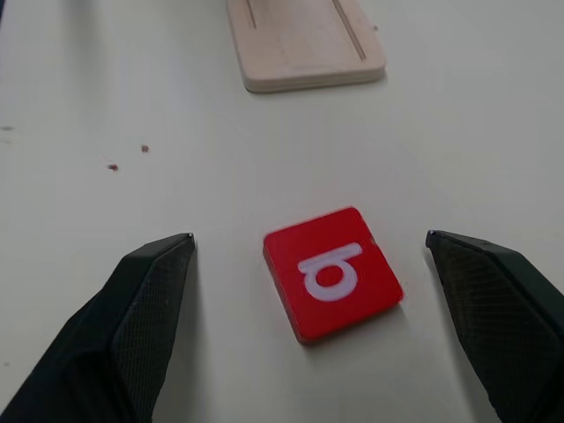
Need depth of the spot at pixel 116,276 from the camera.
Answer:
Close to 6.9 centimetres.
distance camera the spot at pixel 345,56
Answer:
Roughly 14.6 centimetres from the viewpoint.
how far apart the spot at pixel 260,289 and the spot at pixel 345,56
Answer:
About 10.5 centimetres apart.
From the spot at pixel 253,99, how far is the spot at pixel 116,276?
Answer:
approx 9.4 centimetres
